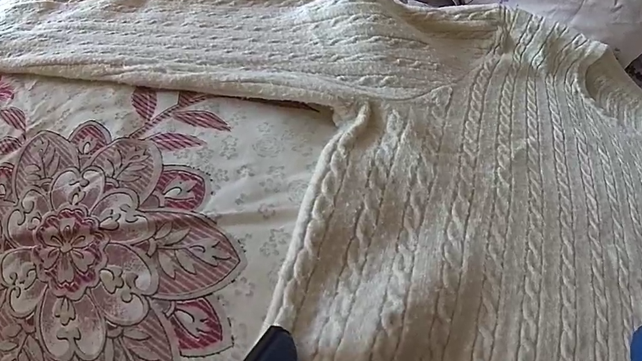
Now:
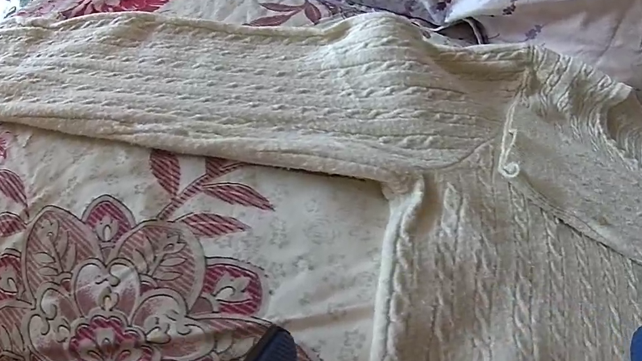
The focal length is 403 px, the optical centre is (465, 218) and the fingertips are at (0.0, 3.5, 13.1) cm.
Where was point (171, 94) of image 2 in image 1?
[158, 45]
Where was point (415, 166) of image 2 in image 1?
[362, 94]
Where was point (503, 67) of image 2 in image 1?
[475, 27]
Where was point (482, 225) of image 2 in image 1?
[423, 147]
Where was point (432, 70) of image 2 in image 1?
[396, 22]
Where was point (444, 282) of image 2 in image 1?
[373, 191]
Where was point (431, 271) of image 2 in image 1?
[362, 180]
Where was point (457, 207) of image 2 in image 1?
[399, 131]
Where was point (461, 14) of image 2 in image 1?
out of view
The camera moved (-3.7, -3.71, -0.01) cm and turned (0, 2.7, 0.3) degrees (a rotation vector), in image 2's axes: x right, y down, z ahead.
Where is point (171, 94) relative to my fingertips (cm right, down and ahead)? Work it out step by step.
Match in image 1: (158, 45)
Lens distortion: too large to triangulate
Depth ≈ 16.3 cm
Right of the camera ≈ -15.4 cm
Down from the camera ≈ -6.5 cm
From the fingertips = (right, down, depth) - fingertips = (-15.4, -6.5, 16.3) - (0.0, 3.5, 13.1) = (-15.4, -10.0, 3.2) cm
Would closing now pinch that exact spot? no
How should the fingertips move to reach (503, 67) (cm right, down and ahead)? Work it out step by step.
Match in image 1: (475, 27)
Lens distortion: significant, but it mostly cancels in the depth
Without the rotation = (475, 27) rotated by (0, -2.7, -0.3) degrees = (455, 27)
Disparity in x = 455 - 503 = -48 px
Pixels from centre = 455 - 465 = -10 px
Depth = (focal length · move right - pixels from centre · move ahead) / disparity = (403 · (-3.7) - (-10) · (-0.01)) / (-48) = (-1491.1 - 0.1) / (-48) = -1491.2 / (-48) = 31.1 cm
Right of the camera ≈ 3.1 cm
Down from the camera ≈ -12.2 cm
From the fingertips = (right, down, depth) - fingertips = (3.1, -12.2, 31.1) - (0.0, 3.5, 13.1) = (3.1, -15.7, 18.0) cm
Would closing now pinch that exact spot? no
